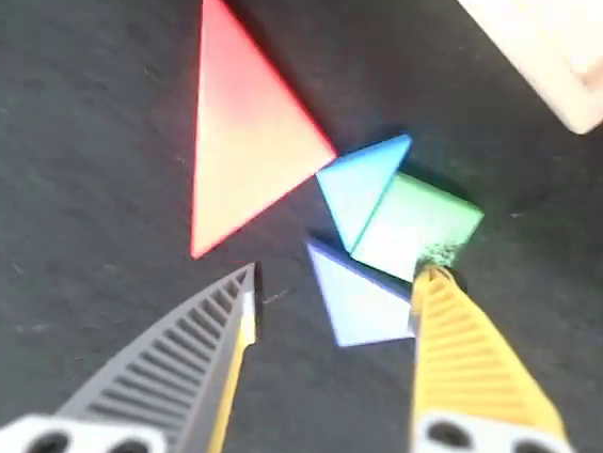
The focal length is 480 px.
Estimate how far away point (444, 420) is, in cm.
7.5
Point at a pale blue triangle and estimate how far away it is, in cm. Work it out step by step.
Location: (354, 301)
Endpoints: (323, 299), (388, 279)
Size in the image = √((388 − 323)² + (299 − 279)²) = 68 px
Physical size ≈ 2.6 cm
Distance from the camera = focal length × physical size / size in the image = 480 × 2.6 / 68 = 18.4 cm
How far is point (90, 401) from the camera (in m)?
0.081
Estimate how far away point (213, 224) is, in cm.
18.4
